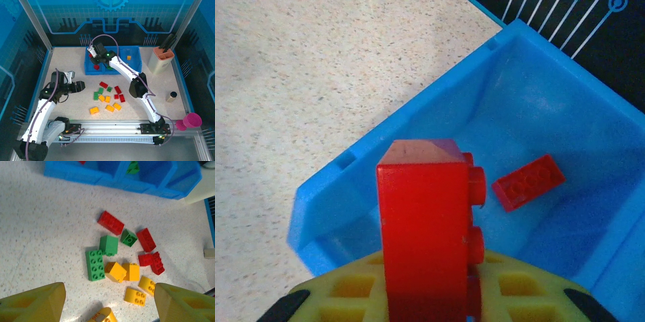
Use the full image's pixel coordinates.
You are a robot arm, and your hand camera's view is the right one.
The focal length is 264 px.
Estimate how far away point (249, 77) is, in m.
0.295
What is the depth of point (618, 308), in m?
0.139
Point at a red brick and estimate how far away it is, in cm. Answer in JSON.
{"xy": [423, 221], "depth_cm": 6.0}
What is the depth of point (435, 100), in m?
0.181
